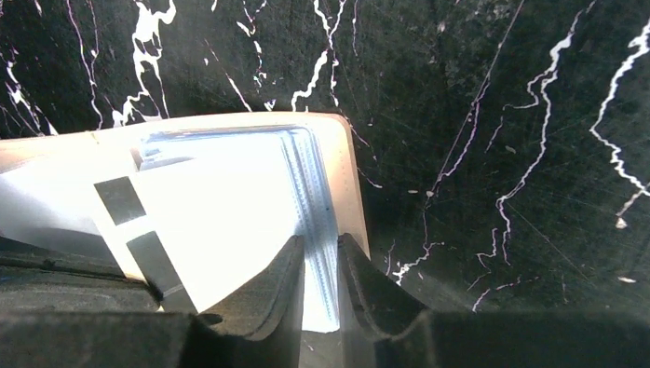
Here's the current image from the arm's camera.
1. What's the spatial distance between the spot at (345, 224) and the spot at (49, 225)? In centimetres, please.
approx. 11.5 cm
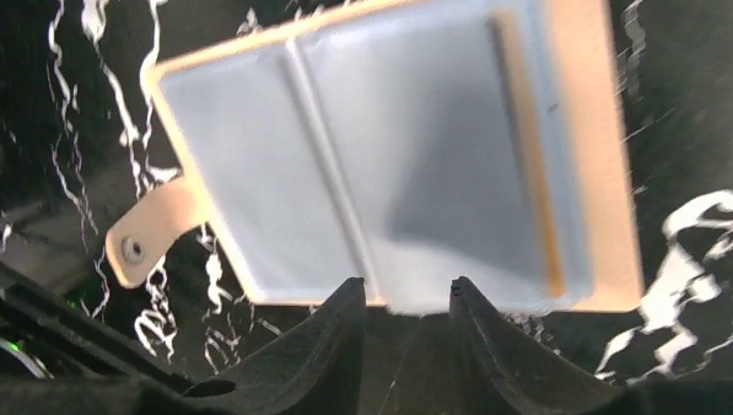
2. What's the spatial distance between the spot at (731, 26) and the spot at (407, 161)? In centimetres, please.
approx. 8.7 cm
